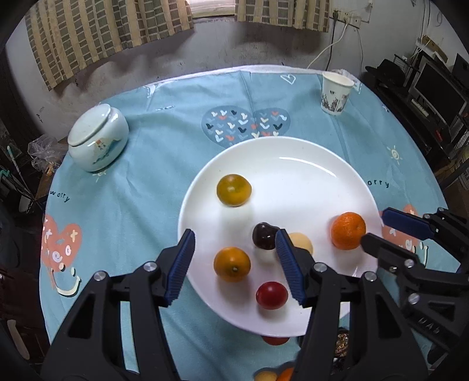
Point to an orange fruit.
231,264
How far off is the bigger mandarin at 348,230 from whoever took this picture, in centimeters?
16.9 cm.
Where in the image do you see a small red fruit, and how far from the camera (in centimeters)?
271,294, 14.9 cm
